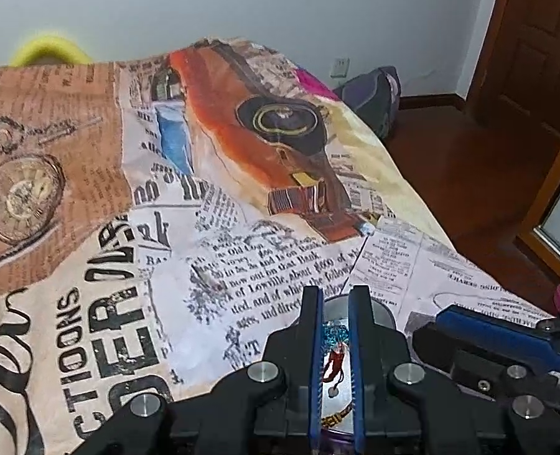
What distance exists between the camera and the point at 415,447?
64mm

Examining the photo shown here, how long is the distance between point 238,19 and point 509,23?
1.365 metres

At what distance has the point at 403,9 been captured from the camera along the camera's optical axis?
58.72 inches

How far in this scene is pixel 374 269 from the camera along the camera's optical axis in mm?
299

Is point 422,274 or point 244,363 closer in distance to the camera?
point 244,363

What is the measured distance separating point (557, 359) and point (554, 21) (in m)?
1.915

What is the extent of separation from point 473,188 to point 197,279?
147.3cm

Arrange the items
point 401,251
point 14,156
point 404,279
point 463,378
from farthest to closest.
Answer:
point 14,156 > point 401,251 > point 404,279 > point 463,378

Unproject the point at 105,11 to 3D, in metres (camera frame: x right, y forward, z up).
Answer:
(-0.617, 1.042, 0.698)

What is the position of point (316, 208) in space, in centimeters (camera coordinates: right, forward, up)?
(4.9, 51.1, 2.5)

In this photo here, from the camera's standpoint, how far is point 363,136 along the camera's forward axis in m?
0.641

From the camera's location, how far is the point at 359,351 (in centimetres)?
8.8

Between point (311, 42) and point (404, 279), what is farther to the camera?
point (311, 42)

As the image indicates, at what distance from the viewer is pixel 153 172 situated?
1.413 feet

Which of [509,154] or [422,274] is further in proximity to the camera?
[509,154]

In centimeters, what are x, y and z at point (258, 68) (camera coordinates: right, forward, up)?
(-4.6, 66.4, 29.1)

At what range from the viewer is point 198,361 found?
0.762ft

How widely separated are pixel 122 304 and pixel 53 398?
0.085 m

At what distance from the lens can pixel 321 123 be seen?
24.54 inches

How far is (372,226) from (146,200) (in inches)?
9.29

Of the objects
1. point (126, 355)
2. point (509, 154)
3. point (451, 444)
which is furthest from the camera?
point (509, 154)

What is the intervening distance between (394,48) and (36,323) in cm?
182.3

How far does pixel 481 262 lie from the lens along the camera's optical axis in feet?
3.715
